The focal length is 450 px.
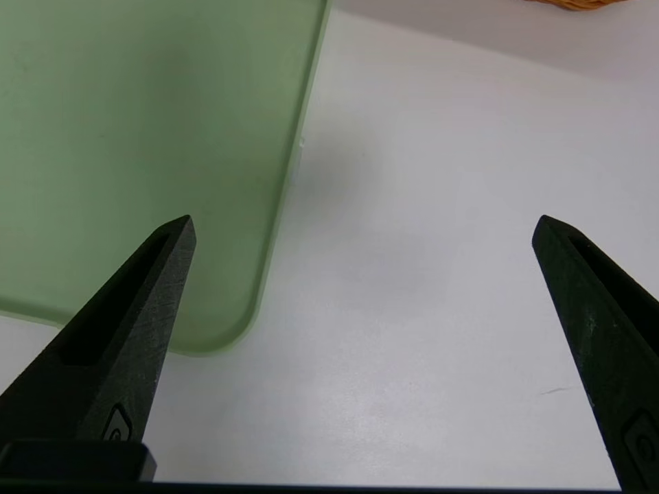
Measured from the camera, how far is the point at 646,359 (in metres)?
0.074

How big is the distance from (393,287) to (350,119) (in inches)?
4.29

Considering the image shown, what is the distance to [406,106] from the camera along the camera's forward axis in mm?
284

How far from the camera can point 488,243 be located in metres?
0.285

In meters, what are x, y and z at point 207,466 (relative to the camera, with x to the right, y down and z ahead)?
(-0.073, 0.132, 0.264)

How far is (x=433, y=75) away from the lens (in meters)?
0.286

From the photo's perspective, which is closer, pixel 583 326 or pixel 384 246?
pixel 583 326

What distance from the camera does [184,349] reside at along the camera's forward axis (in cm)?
26.4

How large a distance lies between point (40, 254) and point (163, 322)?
0.683 ft

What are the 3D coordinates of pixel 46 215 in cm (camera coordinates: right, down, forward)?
(-16.6, -1.8, 25.8)

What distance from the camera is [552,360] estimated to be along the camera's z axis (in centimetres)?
28.7

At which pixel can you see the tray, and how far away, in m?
(87, 206), 0.261 m

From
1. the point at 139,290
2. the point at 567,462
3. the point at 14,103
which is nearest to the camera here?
the point at 139,290

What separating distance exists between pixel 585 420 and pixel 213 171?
0.285 meters

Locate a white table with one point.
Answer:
(465, 206)

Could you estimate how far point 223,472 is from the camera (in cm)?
26.4

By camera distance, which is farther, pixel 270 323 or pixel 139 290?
pixel 270 323

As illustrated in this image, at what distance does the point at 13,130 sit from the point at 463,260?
0.282m

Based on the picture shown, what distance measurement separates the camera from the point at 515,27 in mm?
294
